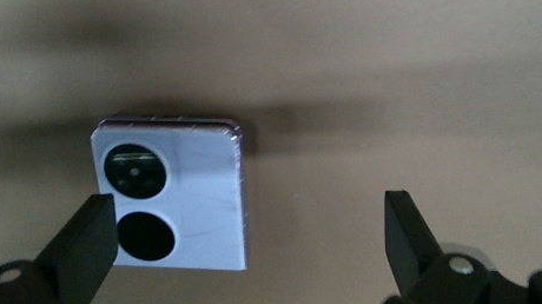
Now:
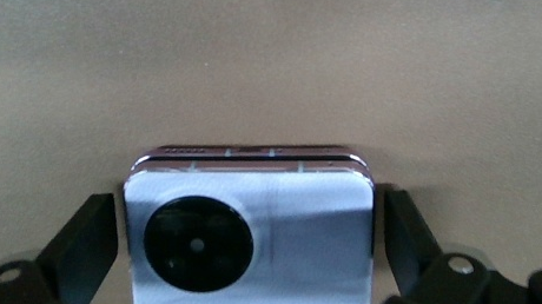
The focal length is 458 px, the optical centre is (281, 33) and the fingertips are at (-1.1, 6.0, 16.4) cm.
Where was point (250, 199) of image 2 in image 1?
[164, 147]
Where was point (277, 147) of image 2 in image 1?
[185, 115]
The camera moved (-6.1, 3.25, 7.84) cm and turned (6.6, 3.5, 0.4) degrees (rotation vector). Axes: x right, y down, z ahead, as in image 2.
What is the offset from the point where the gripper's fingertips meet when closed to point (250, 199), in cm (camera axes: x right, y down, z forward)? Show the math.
Match in image 1: (164, 147)
Lens distortion: small
With the camera's turn undone = (164, 147) rotated by (-6.6, -3.5, -0.4) degrees = (130, 209)
Parallax in x = 130 - 250 = -120 px
Pixels from centre = 130 - 281 = -151 px
Depth = (focal length · move right - pixels from centre · move ahead) / parallax = (458 · (-6.1) - (-151) · 7.84) / (-120) = (-2793.8 - (-1183.84)) / (-120) = -1609.96 / (-120) = 13.4 cm
Right of the camera = (x - centre x) · depth / focal length = (250 - 281) · 13.4 / 458 = -0.9 cm
Down from the camera = (y - centre y) · depth / focal length = (199 - 33) · 13.4 / 458 = 4.9 cm
Offset = (right, down, depth) - fingertips = (-0.9, 4.9, 13.4) - (-1.1, 6.0, 16.4) = (0.2, -1.1, -3.0) cm
Between the fingers? maybe
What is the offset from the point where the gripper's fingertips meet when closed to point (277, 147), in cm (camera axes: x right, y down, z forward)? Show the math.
Match in image 1: (185, 115)
Lens distortion: small
With the camera's turn undone = (185, 115) rotated by (-6.6, -3.5, -0.4) degrees = (153, 173)
Parallax in x = 153 - 277 = -124 px
Pixels from centre = 153 - 281 = -128 px
Depth = (focal length · move right - pixels from centre · move ahead) / parallax = (458 · (-6.1) - (-128) · 7.84) / (-124) = (-2793.8 - (-1003.52)) / (-124) = -1790.28 / (-124) = 14.4 cm
Right of the camera = (x - centre x) · depth / focal length = (277 - 281) · 14.4 / 458 = -0.1 cm
Down from the camera = (y - centre y) · depth / focal length = (147 - 33) · 14.4 / 458 = 3.6 cm
Offset = (right, down, depth) - fingertips = (-0.1, 3.6, 14.4) - (-1.1, 6.0, 16.4) = (1.0, -2.4, -2.0) cm
Between the fingers? no
